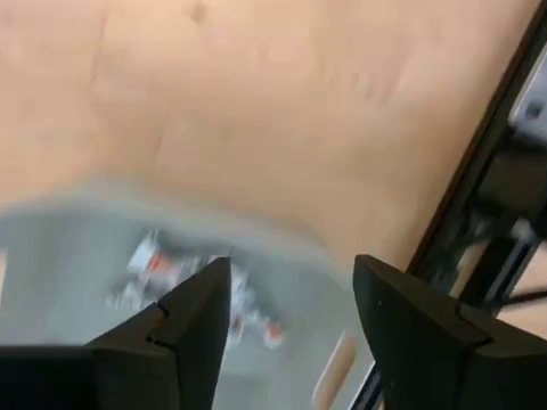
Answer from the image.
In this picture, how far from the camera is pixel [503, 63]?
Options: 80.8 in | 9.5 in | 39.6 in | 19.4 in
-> 9.5 in
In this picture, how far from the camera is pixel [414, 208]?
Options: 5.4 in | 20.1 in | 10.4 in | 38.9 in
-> 10.4 in
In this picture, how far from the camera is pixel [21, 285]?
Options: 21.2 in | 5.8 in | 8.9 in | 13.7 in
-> 8.9 in
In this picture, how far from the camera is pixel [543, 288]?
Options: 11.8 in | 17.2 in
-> 11.8 in
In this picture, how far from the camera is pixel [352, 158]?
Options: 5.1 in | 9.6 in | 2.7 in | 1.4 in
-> 9.6 in
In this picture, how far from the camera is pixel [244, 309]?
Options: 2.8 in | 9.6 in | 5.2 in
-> 9.6 in
